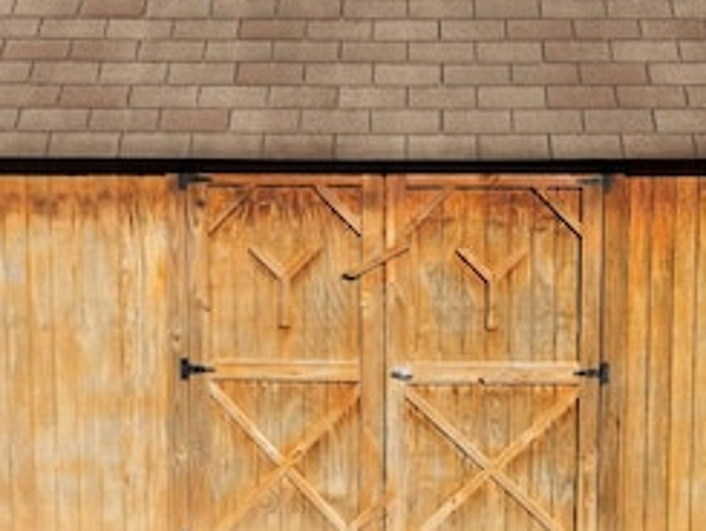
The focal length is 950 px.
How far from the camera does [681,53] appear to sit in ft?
21.6

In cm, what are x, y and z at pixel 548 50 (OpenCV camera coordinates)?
(137, -149, 665)

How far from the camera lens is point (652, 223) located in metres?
6.32

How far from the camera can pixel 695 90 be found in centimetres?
637

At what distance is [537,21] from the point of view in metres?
6.83

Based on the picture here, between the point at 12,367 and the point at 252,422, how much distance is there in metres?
1.71

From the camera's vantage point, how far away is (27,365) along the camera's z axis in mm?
6695

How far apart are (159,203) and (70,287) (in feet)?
2.79

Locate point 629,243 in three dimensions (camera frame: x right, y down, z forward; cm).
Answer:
(187, -14, 634)

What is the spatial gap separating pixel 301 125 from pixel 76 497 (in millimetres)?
2982

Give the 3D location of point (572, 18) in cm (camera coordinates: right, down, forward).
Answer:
(157, -175, 683)

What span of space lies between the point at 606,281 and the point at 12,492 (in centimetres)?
433

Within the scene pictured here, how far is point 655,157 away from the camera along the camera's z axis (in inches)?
242

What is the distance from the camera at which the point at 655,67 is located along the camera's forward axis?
21.4ft

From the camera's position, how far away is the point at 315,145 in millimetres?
6305

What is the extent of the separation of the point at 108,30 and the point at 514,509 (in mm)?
4389

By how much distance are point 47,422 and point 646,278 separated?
422 cm

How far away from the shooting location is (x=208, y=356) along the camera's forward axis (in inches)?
257
